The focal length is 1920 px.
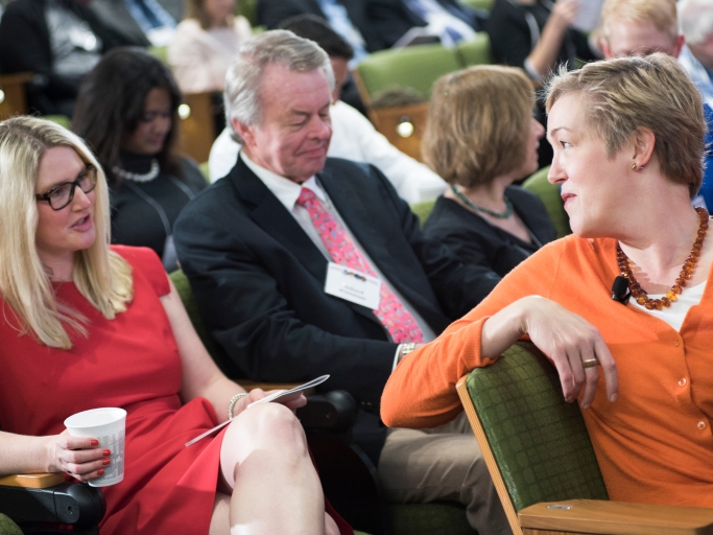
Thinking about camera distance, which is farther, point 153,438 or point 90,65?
point 90,65

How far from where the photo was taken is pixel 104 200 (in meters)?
4.69

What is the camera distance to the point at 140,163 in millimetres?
7660

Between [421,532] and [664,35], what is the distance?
2.90m

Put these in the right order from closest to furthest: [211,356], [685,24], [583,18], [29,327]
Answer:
[29,327]
[211,356]
[685,24]
[583,18]

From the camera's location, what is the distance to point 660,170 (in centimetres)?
360

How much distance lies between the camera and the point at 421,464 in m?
4.55

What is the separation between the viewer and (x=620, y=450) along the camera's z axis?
11.8 ft

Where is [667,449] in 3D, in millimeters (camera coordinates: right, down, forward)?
(564, 330, 3491)

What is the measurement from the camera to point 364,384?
4.87 metres

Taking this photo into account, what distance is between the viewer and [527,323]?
3363 millimetres

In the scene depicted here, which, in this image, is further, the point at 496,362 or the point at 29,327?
the point at 29,327

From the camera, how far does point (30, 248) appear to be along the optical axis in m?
4.29

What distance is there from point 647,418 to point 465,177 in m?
2.67

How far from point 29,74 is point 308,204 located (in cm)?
515

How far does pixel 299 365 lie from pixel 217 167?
2.70 m

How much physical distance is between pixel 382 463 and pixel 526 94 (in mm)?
1905

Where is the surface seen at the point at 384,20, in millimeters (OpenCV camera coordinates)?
(210, -1844, 14376)

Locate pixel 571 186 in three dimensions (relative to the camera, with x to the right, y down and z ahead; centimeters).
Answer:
(40, -15, 361)

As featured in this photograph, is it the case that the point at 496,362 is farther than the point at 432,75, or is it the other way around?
the point at 432,75

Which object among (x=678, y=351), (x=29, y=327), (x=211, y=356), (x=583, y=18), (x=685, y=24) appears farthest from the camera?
(x=583, y=18)

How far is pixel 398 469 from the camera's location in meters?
4.61

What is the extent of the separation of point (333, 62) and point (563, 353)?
17.2 feet
